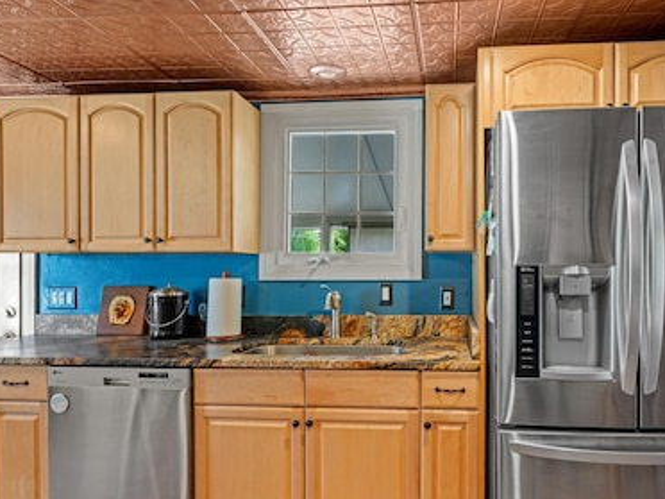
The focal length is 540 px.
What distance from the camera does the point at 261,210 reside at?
310 cm

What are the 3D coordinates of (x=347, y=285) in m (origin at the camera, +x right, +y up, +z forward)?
(0.10, -0.20, 2.99)

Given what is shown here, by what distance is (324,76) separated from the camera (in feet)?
9.18

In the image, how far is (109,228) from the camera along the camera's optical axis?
2908 millimetres

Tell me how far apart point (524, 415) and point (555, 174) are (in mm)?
852

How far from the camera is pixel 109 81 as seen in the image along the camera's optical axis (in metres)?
3.03

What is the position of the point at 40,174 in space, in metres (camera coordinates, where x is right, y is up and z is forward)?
(-1.43, 0.37, 2.99)

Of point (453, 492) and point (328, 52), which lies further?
point (328, 52)

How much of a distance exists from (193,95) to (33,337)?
1640 millimetres

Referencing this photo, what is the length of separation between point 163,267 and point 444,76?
73.4 inches

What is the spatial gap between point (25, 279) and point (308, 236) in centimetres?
164

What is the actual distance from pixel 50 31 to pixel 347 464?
2.15 m

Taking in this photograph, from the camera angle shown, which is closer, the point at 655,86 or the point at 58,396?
the point at 655,86

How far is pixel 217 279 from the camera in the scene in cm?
290

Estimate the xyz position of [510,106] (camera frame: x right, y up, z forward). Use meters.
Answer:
(0.73, 0.58, 2.13)

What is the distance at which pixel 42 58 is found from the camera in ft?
9.12

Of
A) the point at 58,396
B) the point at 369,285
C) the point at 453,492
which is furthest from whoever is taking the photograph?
the point at 369,285

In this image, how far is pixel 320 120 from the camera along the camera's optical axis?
120 inches

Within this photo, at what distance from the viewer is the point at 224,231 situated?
2.77 metres

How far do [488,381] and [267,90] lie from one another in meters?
1.94

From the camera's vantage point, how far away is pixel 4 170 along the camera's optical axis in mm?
3033

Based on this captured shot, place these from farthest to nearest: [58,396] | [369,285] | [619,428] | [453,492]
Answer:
[369,285]
[58,396]
[453,492]
[619,428]

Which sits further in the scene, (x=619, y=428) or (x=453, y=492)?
(x=453, y=492)
